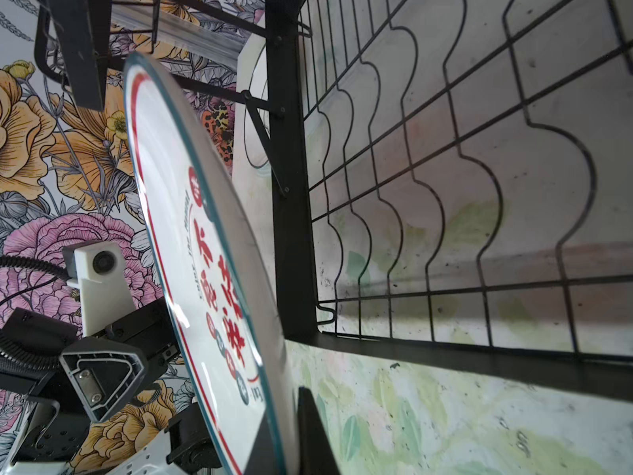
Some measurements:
[request] Can you tell how far the spot at (57, 332) is from the camera?
(A) 25.1 cm
(B) 12.5 cm
(C) 50.6 cm
[reply] A
[request] Can you tell how far the spot at (351, 273) is from the camera?
(A) 20.3 cm
(B) 61.7 cm
(C) 29.4 cm
(D) 42.6 cm
[reply] C
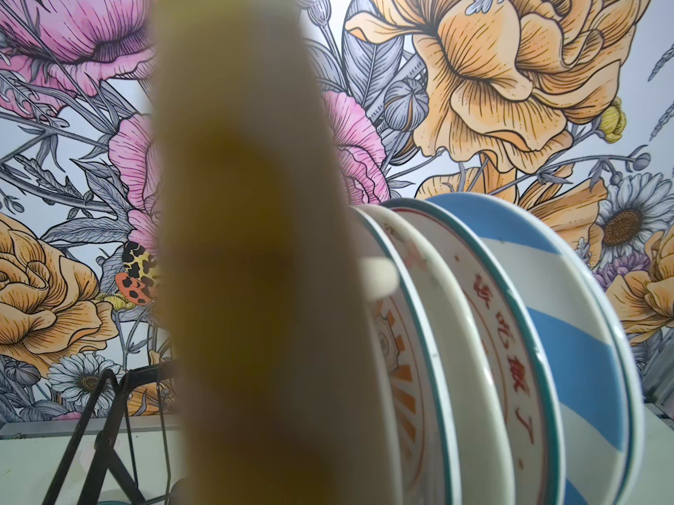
[request] Can you tell how far the spot at (85, 123) is from the camera?
(A) 30.5 cm
(B) 7.0 cm
(C) 11.4 cm
(D) 18.7 cm
[reply] A
[request] Can you tell how far the spot at (553, 110) is from the camera?
(A) 34.9 cm
(B) 71.0 cm
[reply] A
